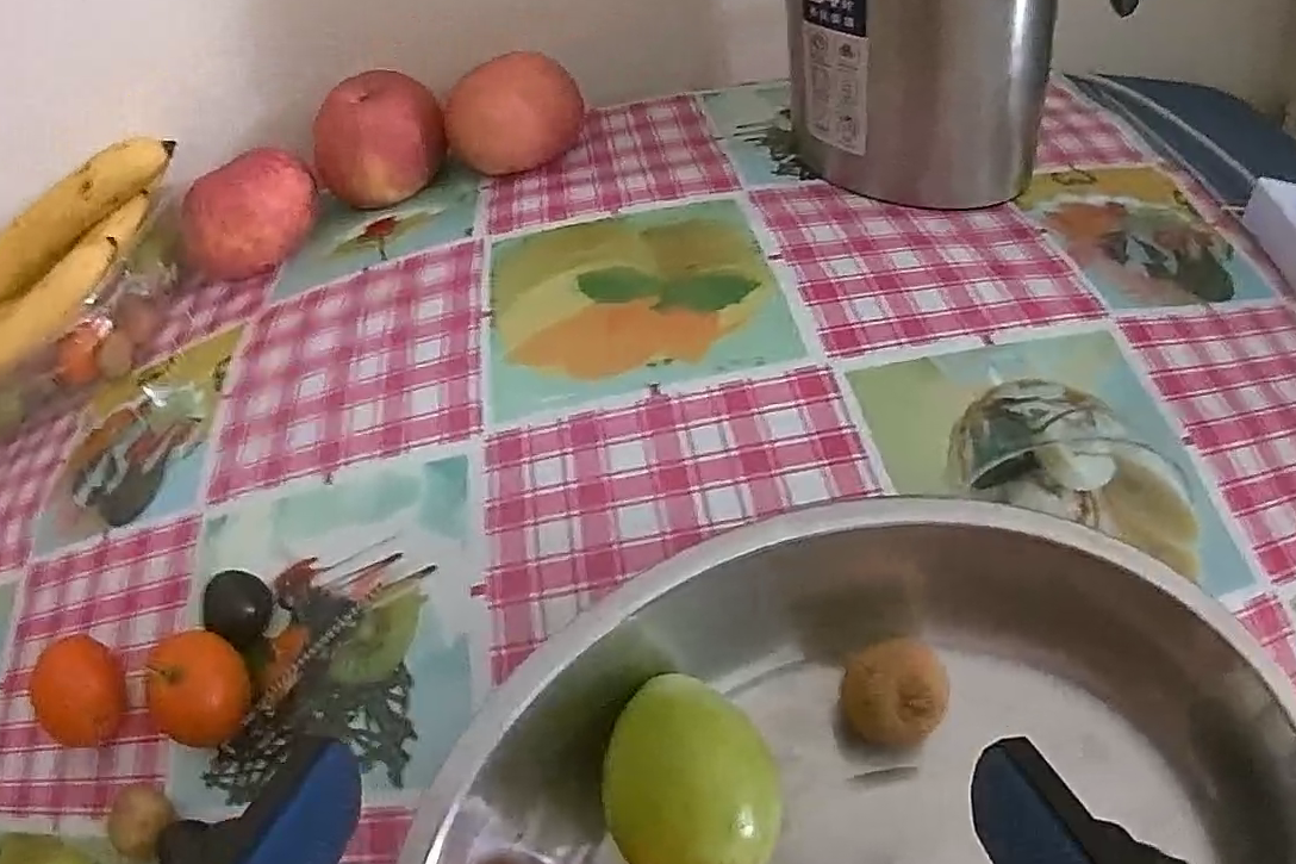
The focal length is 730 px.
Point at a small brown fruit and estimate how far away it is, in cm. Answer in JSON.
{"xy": [891, 681], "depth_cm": 16.2}
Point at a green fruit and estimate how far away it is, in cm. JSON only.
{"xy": [693, 788], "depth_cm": 14.5}
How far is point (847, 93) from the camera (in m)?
0.267
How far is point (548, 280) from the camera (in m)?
0.289
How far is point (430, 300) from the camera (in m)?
0.293
